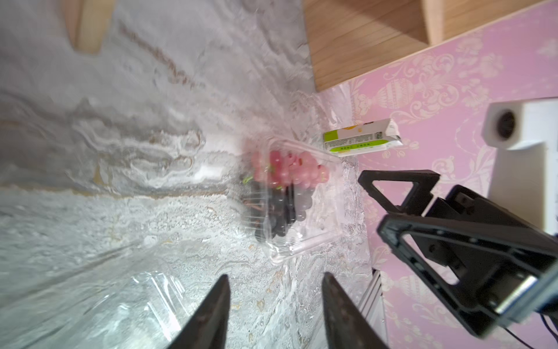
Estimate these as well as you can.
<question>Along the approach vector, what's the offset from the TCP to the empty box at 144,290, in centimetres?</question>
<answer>4.4 cm</answer>
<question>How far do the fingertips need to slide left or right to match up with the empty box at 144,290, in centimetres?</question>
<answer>11.3 cm left</answer>
